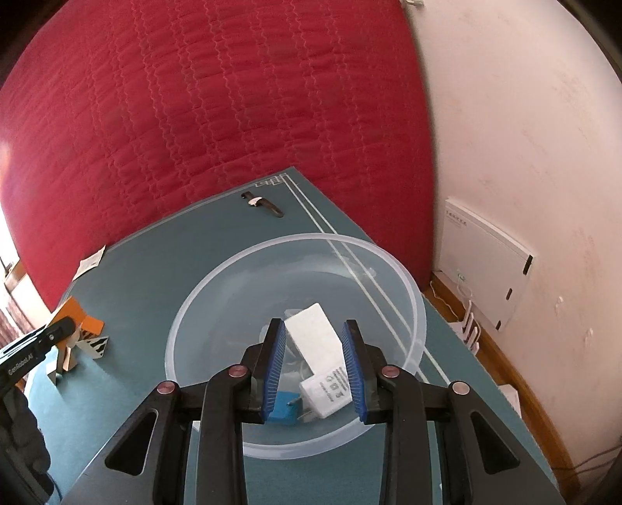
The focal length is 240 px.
Input: Find the distance between the spot at pixel x=272, y=435 and the camera. I need it in cm.
Output: 13.9
Input: What's the distance from my viewpoint to the spot at pixel x=140, y=137 in cm?
Output: 45.7
Input: Of the spot at pixel x=278, y=96 and the spot at pixel x=434, y=209, is the latter farther from the camera?
Output: yes
